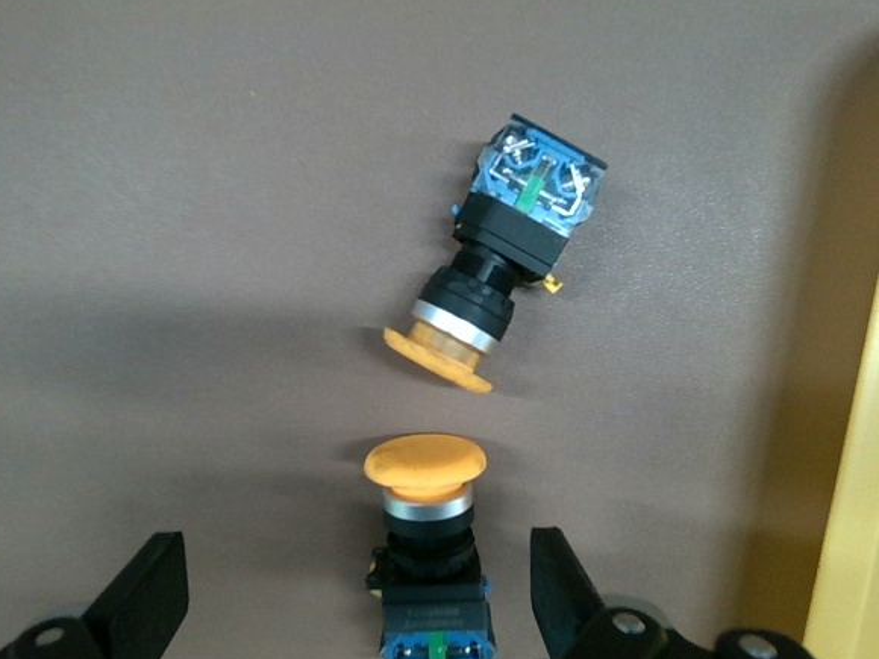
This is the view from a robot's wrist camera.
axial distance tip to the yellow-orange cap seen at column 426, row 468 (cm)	1.6
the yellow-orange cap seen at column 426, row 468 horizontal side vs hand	right
